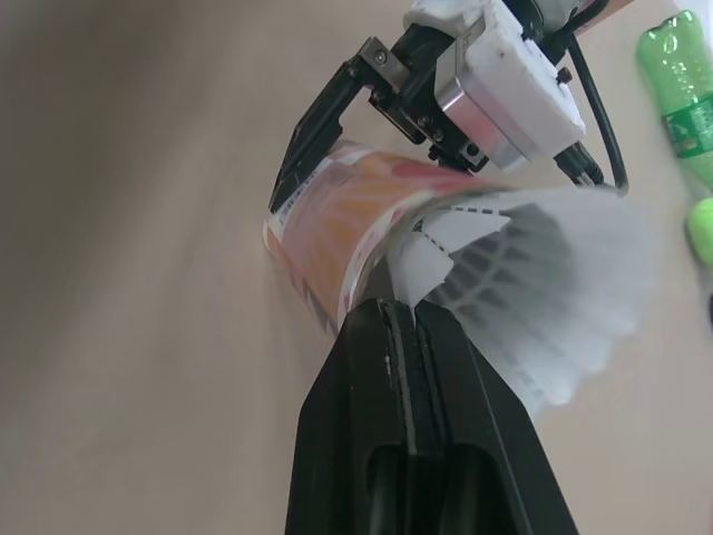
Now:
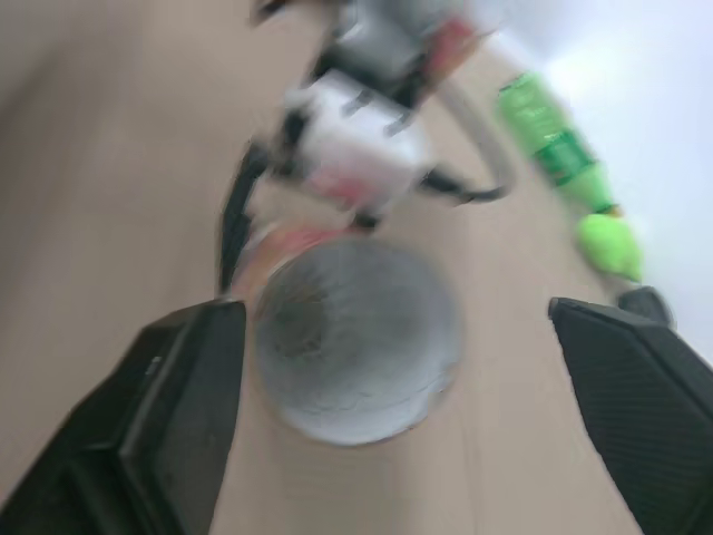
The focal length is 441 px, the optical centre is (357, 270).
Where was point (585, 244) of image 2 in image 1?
[697, 231]
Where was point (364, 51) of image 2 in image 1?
out of view
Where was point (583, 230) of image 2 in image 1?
[698, 214]
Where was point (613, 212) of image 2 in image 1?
out of view
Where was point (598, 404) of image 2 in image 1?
on the gripper
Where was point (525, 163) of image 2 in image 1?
[653, 125]
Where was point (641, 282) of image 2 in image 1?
out of view
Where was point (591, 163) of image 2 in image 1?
out of view
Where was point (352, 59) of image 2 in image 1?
out of view
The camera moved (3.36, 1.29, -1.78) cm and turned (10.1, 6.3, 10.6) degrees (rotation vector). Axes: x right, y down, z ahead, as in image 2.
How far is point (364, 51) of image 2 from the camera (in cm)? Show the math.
Match in image 1: out of view, so can't triangulate
Depth ≈ 20.8 cm
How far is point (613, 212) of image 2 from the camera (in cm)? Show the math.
Match in image 1: out of view, so can't triangulate
Depth ≈ 60.2 cm
